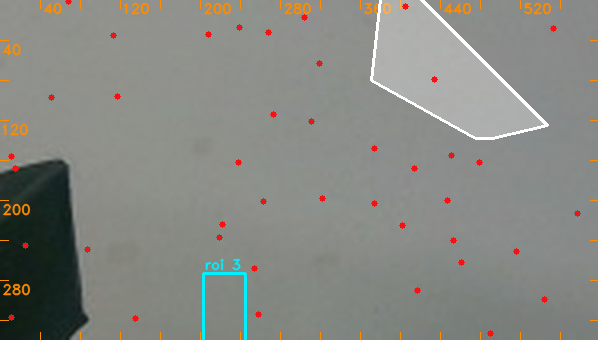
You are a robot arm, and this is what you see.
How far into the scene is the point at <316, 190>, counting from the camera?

about 204 mm

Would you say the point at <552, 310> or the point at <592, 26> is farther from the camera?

the point at <592, 26>

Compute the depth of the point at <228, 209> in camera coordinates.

about 203 mm

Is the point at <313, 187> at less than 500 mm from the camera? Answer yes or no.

yes

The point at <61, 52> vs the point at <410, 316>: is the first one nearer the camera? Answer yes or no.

no

